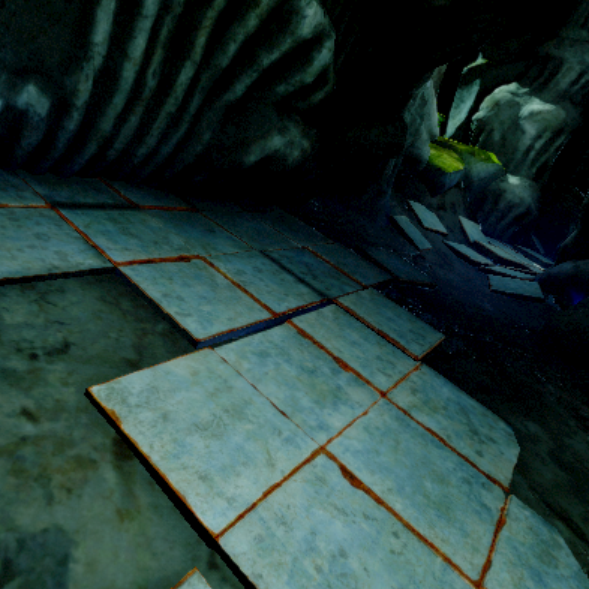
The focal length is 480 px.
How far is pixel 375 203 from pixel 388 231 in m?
0.57

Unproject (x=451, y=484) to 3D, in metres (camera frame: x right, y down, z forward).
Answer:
(0.79, 0.95, 2.62)

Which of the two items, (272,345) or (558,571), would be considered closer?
(558,571)

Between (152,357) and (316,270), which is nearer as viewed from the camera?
(152,357)

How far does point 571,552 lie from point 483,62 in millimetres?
13185

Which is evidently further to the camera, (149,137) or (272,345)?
(149,137)

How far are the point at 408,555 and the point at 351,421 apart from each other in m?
0.73

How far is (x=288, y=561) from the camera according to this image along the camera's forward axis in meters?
1.80

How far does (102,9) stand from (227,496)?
10.0 ft

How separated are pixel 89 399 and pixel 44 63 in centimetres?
244

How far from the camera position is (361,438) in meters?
2.60

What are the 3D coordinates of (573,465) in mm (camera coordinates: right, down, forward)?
(1735, 1049, 3293)

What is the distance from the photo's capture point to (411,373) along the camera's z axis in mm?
3503

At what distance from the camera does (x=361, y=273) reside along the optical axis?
499 cm

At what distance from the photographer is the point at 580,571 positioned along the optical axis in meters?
2.47

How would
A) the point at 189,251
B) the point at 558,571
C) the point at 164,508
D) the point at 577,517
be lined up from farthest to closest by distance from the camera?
the point at 189,251 → the point at 577,517 → the point at 558,571 → the point at 164,508

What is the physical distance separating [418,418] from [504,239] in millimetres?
10409

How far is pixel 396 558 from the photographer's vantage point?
80.7 inches

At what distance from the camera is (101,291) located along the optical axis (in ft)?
8.90

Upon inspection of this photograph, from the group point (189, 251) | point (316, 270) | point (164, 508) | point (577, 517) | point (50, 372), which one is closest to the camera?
point (164, 508)

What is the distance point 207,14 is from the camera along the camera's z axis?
3.36 meters

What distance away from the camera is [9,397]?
182 cm

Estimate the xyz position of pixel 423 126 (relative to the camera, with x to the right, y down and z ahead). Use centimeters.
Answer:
(252, -337, 948)
